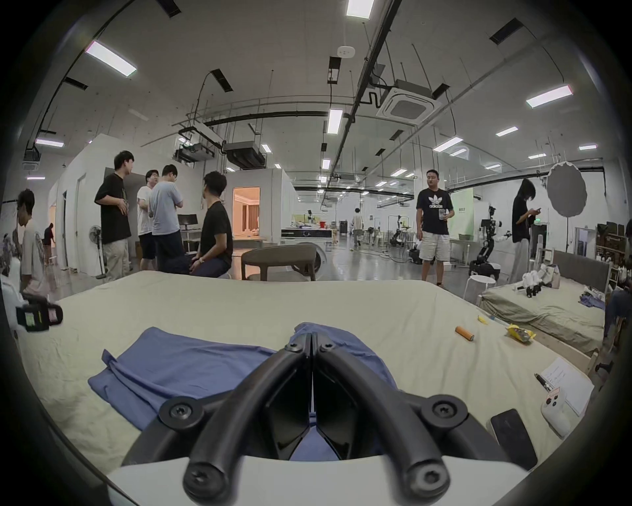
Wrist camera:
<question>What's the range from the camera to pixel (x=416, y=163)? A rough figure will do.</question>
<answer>613 centimeters.</answer>
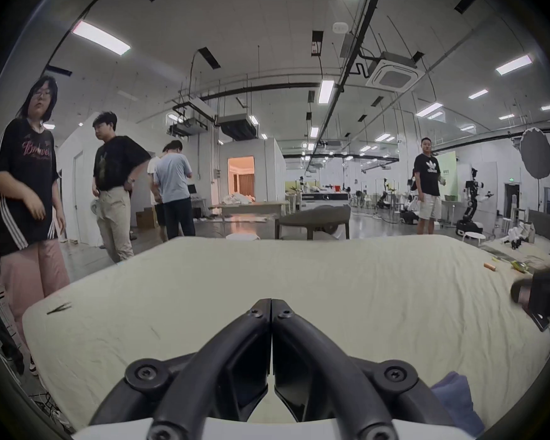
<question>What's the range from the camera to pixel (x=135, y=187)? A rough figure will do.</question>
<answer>473 centimeters.</answer>
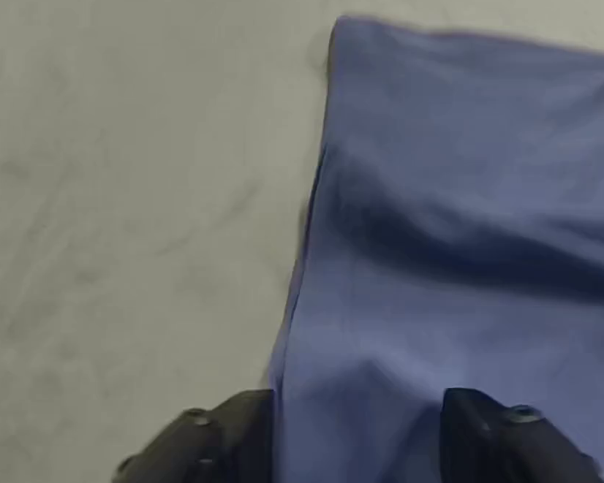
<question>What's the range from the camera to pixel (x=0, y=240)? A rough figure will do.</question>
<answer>21 centimeters.</answer>
